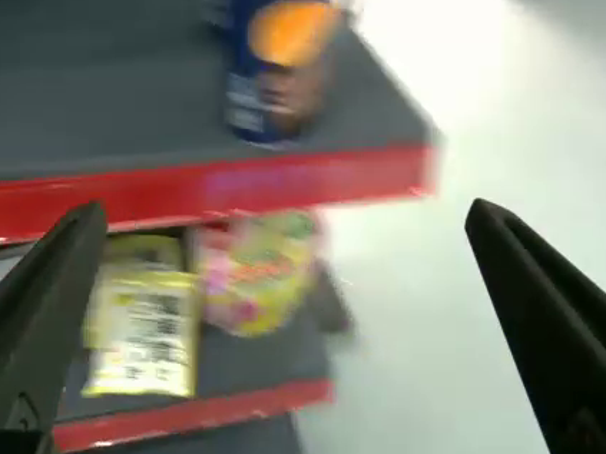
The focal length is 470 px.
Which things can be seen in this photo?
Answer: Shelves with red front edges, a cylindrical container, some colourful packets, a pale floor and two dark gripper fingers are in view.
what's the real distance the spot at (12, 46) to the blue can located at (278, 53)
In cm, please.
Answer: roughly 26.8 cm
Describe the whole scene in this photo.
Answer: A blurry, tilted view shows dark shelves with red front edges on the left and a pale, bare surface on the right. A mostly blue can with an orange patch stands on the upper shelf, and shiny yellow and multicoloured packages sit on the one below. Dark gripper fingers come in from both sides of the picture.
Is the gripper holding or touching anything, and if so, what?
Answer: The gripper doesn't appear to be holding anything, as its fingers are apart with nothing gripped between them.
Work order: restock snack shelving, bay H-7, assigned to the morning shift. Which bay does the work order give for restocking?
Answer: Bay H-7
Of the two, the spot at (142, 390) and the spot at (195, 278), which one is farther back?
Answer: the spot at (195, 278)
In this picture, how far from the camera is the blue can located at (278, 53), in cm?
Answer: roughly 26.0 cm
